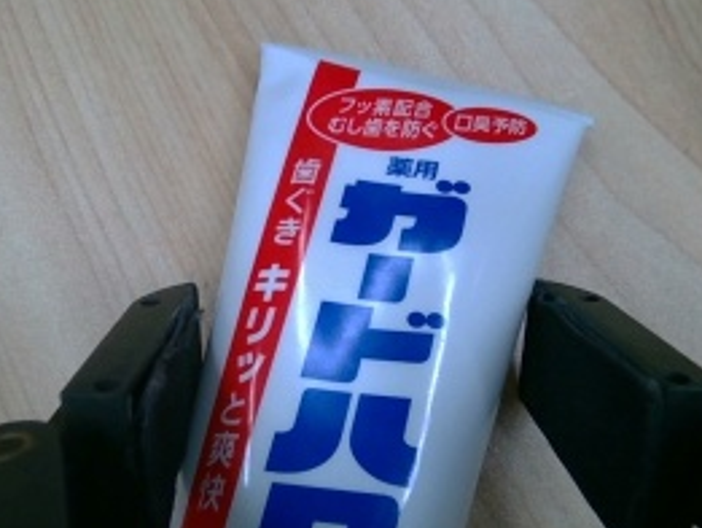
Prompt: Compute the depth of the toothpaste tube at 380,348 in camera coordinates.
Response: 0.086m from the camera.

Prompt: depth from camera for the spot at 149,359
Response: It's 0.067m away.

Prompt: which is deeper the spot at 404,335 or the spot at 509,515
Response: The spot at 509,515 is farther.

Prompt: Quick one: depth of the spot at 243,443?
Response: Around 0.080m.

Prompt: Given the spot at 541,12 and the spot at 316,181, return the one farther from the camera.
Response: Looks like the spot at 541,12.

